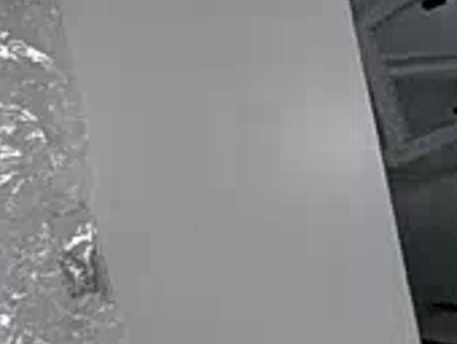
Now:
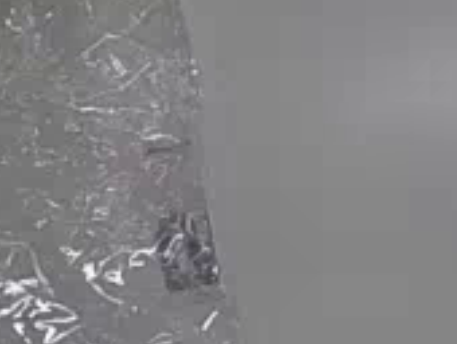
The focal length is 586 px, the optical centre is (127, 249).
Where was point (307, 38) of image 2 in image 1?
[196, 117]
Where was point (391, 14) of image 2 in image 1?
[260, 98]
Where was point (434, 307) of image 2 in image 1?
[300, 319]
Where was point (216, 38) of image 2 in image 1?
[127, 118]
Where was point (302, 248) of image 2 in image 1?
[195, 274]
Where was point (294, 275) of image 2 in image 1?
[189, 294]
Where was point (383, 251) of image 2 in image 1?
[258, 276]
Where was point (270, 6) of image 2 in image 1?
[167, 93]
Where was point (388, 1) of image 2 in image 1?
[258, 88]
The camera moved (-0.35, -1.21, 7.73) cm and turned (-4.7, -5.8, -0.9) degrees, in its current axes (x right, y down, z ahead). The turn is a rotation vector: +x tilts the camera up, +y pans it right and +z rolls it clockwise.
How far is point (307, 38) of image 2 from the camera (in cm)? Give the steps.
Match in image 1: (196, 117)
Lens distortion: small
Corrected for the turn = (196, 117) rotated by (4.7, 5.8, 0.9) degrees = (262, 64)
Shift in x = 262 − 307 = -45 px
Pixels from centre = 262 − 127 = 135 px
Depth = (focal length × move right − pixels from centre × move ahead) ÷ shift = (586 × (-0.35) − 135 × 7.73) ÷ (-45) = (-205.1 − 1043.55) ÷ (-45) = -1248.65 ÷ (-45) = 27.7 cm
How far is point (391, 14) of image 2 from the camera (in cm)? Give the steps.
Match in image 1: (260, 98)
Lens distortion: small
Corrected for the turn = (260, 98) rotated by (4.7, 5.8, 0.9) degrees = (331, 43)
Shift in x = 331 − 391 = -60 px
Pixels from centre = 331 − 127 = 204 px
Depth = (focal length × move right − pixels from centre × move ahead) ÷ shift = (586 × (-0.35) − 204 × 7.73) ÷ (-60) = (-205.1 − 1576.92) ÷ (-60) = -1782.02 ÷ (-60) = 29.7 cm
